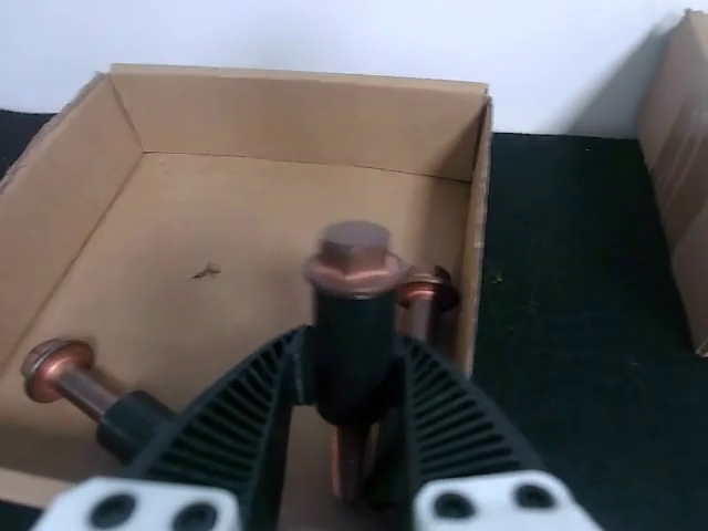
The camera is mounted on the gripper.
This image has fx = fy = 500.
How big is the depth gap between the spot at pixel (x=187, y=19) and the spot at pixel (x=64, y=190)? No need to be exact.
=> Taking the spot at pixel (x=64, y=190) as the reference, the spot at pixel (x=187, y=19) is farther away by 30 millimetres.
Distance of the spot at pixel (x=252, y=43) from the lens? No need to be exact.
=> The z-distance from the camera to the spot at pixel (x=252, y=43) is 215 millimetres.
Report the depth value at the spot at pixel (x=189, y=250). No need to be exact.
=> The spot at pixel (x=189, y=250) is at a depth of 190 millimetres.
